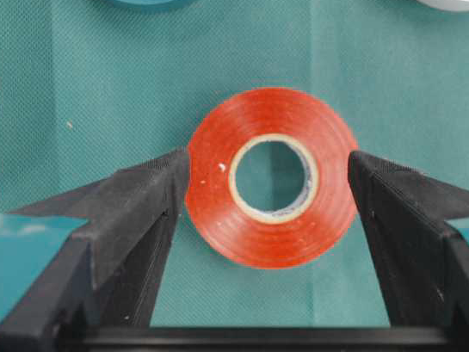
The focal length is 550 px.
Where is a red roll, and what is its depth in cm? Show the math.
Location: (285, 237)
Opposite edges: (269, 268), (274, 88)
Span in pixels = sqrt((274 - 269)**2 + (268 - 88)**2) = 180 px
Real span ~ 7.4 cm
Depth = focal length * real span / span in pixels = 550 * 7.4 / 180 = 22.6 cm
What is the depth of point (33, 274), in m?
0.087
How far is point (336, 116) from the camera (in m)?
0.227
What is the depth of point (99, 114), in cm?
23.5
